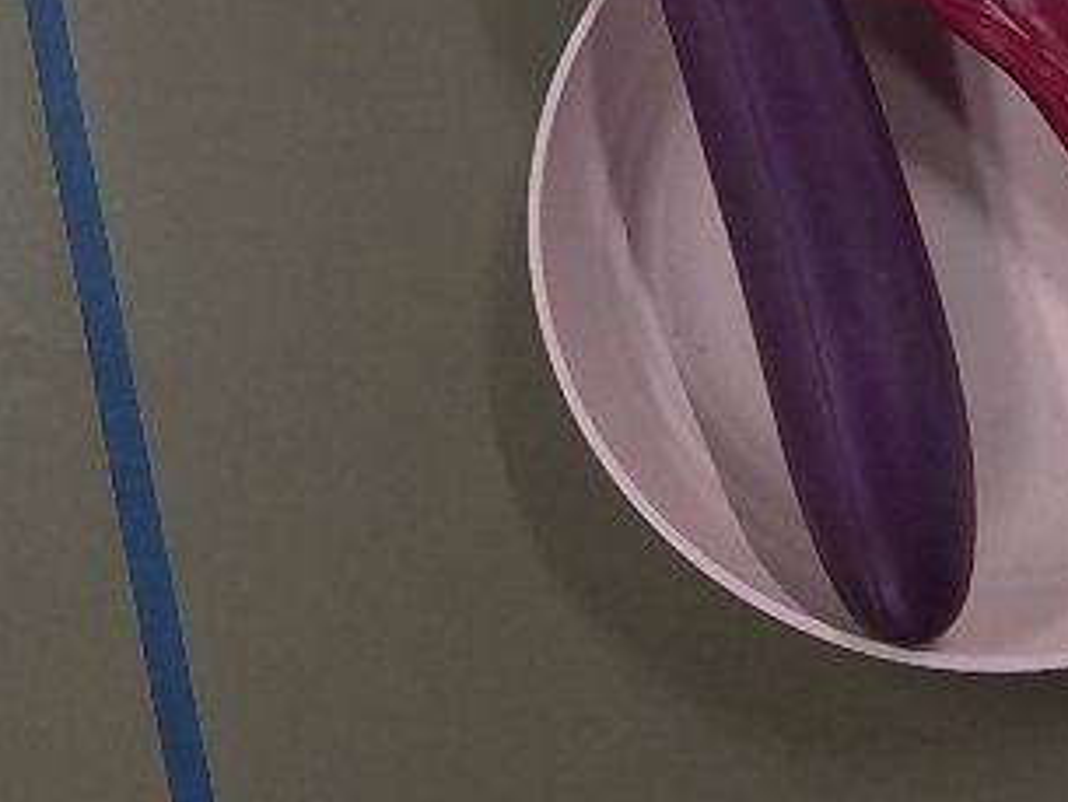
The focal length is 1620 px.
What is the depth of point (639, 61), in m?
0.386
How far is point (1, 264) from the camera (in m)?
0.417
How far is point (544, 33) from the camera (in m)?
0.410
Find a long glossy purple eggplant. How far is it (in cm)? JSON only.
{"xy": [831, 260], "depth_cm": 34.0}
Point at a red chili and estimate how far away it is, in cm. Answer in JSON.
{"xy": [1066, 15], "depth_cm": 34.9}
